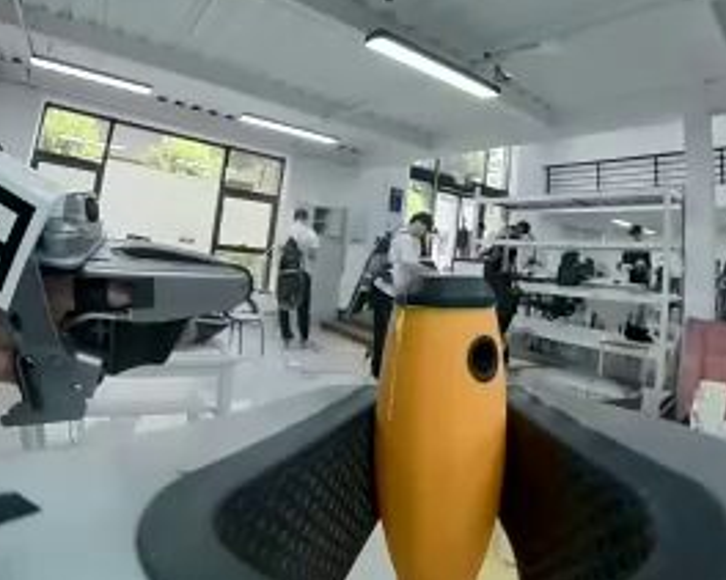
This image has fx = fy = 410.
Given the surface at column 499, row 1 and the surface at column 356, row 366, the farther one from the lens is the surface at column 356, row 366.
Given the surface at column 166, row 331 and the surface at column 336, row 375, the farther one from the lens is the surface at column 336, row 375.
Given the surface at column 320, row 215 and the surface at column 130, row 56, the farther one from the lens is the surface at column 320, row 215.
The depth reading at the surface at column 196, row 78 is 3.7m.
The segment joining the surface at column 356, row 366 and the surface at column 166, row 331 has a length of 4.4m.
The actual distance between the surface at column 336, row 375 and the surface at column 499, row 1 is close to 3.6m.
